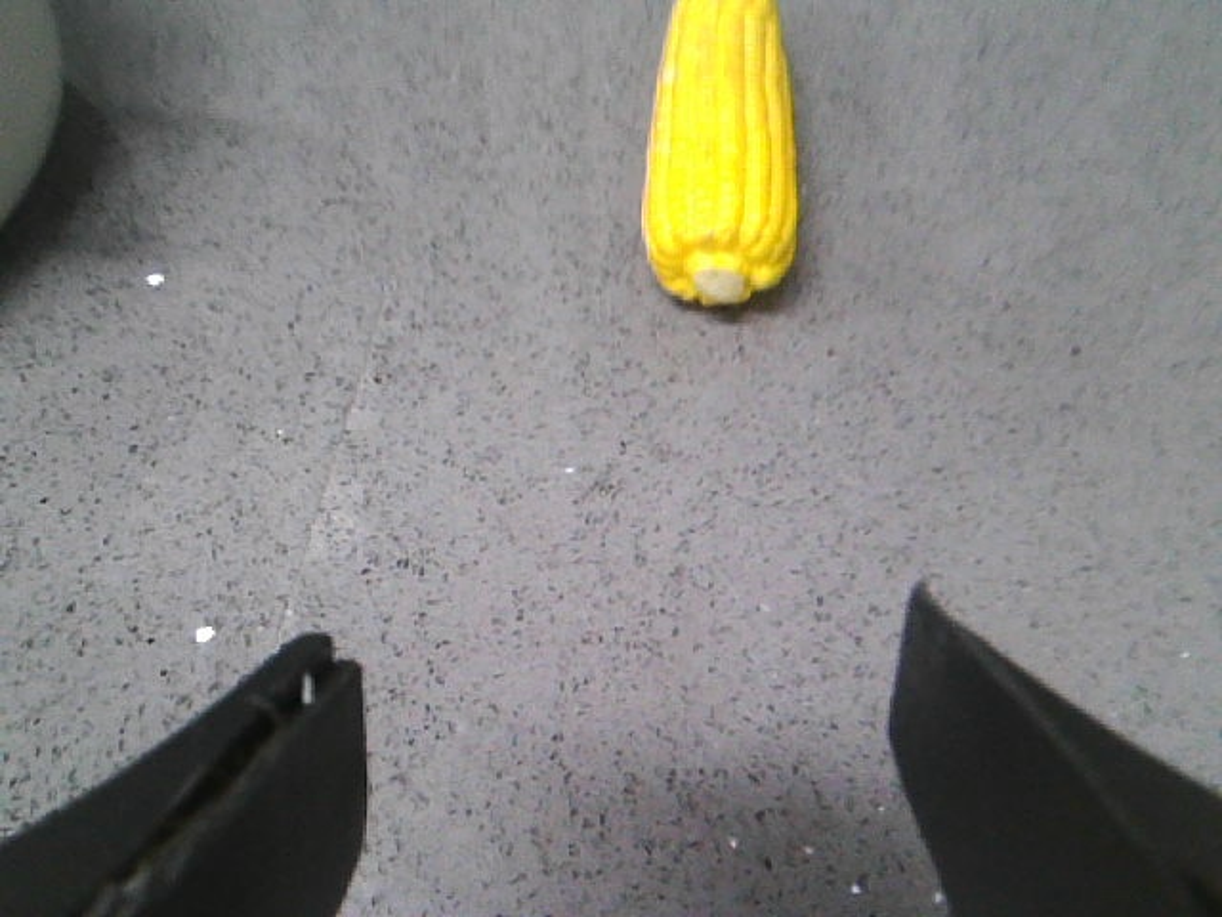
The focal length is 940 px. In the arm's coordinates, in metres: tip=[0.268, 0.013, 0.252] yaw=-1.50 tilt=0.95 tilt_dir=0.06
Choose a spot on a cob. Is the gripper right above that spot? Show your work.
Cob: at (720, 144)
Going straight down, the gripper lands at: (627, 887)
Offset right in the image: about 0.037 m
Offset up in the image: about 0.214 m
Image right, in the arm's axes = (cos(yaw), sin(yaw)) = (cos(-1.50), sin(-1.50)) = (0.071, -0.997)
Image up, in the arm's axes = (-sin(yaw), cos(yaw)) = (0.997, 0.071)
Move = offset right * image right + offset up * image up = 0.037 * (0.071, -0.997) + 0.214 * (0.997, 0.071) = (0.216, -0.022) m
Target = tip + move = (0.268, 0.013) + (0.216, -0.022) = (0.484, -0.009) m
Length of the move = sqrt(0.216^2 + (-0.022)^2) = 0.217 m
Lined up (within 0.02 m)? 0.217 >= 0.02, so no
